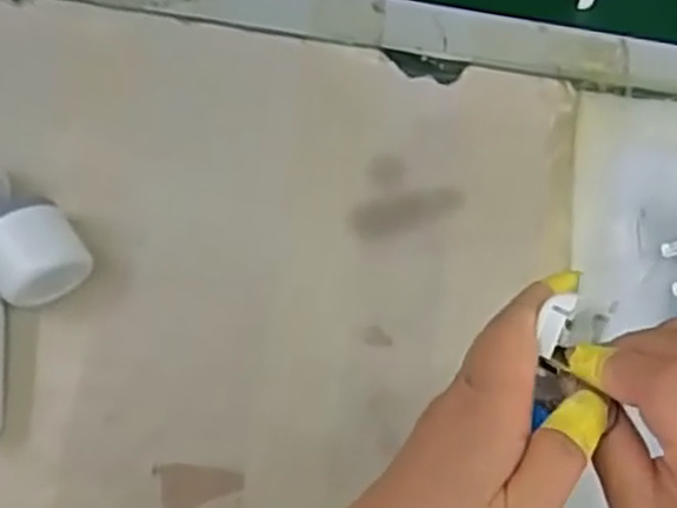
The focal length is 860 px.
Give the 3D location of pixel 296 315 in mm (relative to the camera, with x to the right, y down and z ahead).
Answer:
(-26, 45, 636)

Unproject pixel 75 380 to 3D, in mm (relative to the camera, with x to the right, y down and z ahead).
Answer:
(-170, 87, 634)

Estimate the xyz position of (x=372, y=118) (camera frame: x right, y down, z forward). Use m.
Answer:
(0.029, -0.098, 0.651)

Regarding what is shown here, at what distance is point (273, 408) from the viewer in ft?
2.045

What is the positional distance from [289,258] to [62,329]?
15.6cm

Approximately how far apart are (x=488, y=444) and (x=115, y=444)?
0.395 m

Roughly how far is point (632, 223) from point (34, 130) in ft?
1.399

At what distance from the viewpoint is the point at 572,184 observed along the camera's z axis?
618 millimetres

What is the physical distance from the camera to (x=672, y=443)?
0.868 feet

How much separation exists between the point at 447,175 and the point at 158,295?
0.220 metres

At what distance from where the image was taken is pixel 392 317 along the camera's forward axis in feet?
2.029

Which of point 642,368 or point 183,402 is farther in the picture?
point 183,402

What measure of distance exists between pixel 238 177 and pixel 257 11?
12.2cm

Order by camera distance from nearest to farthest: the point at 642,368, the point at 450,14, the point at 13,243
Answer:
the point at 642,368 < the point at 13,243 < the point at 450,14

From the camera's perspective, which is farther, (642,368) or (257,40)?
(257,40)

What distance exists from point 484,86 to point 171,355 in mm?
295

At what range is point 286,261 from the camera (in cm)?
64.5

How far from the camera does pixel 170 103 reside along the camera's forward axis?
66.8 cm

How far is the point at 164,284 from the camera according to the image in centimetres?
64.9

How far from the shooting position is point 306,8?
671mm

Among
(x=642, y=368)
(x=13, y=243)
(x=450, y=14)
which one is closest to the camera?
(x=642, y=368)

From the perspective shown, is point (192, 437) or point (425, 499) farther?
point (192, 437)

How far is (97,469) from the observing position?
0.620 meters
